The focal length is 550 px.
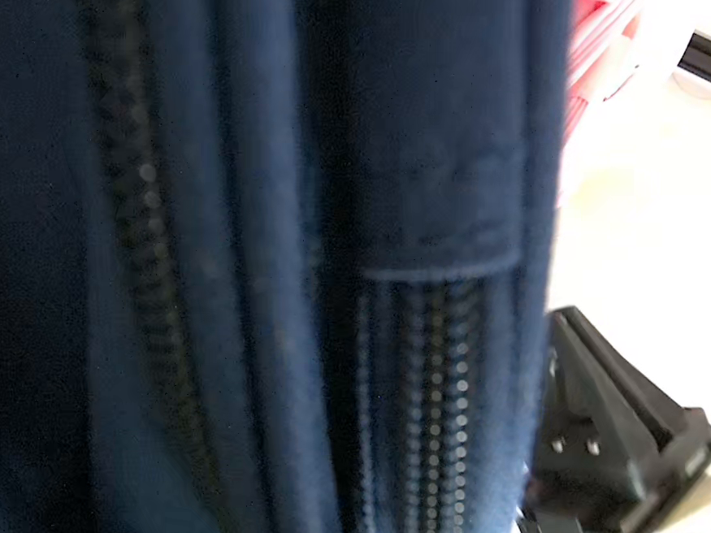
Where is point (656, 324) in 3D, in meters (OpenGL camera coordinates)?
(0.401, -0.077, -0.735)

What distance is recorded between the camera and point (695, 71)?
779 mm

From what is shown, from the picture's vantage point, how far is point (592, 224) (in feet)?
2.59

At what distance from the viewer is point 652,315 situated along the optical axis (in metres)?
0.74

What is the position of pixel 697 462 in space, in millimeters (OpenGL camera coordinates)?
(148, -80, -231)

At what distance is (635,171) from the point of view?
2.591ft

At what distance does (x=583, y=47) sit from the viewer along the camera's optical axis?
14.24 inches

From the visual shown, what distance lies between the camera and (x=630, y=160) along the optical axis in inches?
31.27

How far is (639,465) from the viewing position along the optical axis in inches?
8.85

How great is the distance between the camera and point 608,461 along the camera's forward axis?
8.97 inches

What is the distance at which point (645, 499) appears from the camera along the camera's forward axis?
0.22m
